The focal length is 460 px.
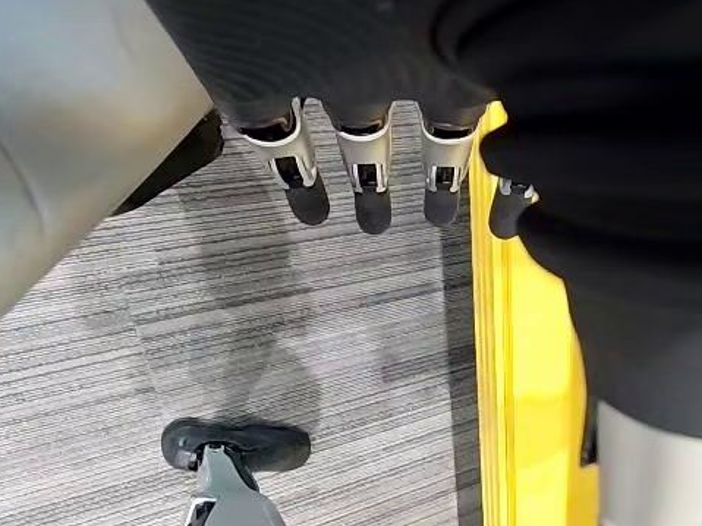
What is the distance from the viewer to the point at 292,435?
634 mm

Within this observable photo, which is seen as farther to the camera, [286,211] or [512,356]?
[286,211]

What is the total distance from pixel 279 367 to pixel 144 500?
246 mm

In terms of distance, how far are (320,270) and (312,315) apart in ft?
0.208

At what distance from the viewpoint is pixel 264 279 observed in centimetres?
60.8

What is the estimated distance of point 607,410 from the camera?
6.5cm

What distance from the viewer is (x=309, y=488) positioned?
669 mm

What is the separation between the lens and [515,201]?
6.12 inches

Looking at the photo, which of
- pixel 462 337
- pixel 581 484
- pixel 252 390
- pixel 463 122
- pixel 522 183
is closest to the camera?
pixel 522 183

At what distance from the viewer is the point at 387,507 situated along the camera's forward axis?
71.3cm

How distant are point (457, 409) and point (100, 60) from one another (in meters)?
0.687

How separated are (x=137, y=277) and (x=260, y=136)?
504 millimetres

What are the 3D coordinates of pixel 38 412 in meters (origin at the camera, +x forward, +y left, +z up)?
(0.567, 0.365, -0.178)

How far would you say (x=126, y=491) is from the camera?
60.3 cm

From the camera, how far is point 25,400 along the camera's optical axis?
1.843 ft

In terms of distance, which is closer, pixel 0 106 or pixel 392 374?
pixel 0 106

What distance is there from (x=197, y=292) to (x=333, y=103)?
0.532 meters

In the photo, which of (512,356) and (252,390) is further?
(252,390)

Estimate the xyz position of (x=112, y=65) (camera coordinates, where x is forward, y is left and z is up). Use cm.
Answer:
(15.8, 7.2, 5.9)

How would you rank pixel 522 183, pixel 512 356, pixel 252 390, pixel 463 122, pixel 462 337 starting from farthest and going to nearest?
1. pixel 462 337
2. pixel 252 390
3. pixel 512 356
4. pixel 463 122
5. pixel 522 183

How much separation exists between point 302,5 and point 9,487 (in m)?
0.710

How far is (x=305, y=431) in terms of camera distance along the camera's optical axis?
0.652 m

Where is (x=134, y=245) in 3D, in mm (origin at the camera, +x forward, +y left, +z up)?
(568, 248, 17)
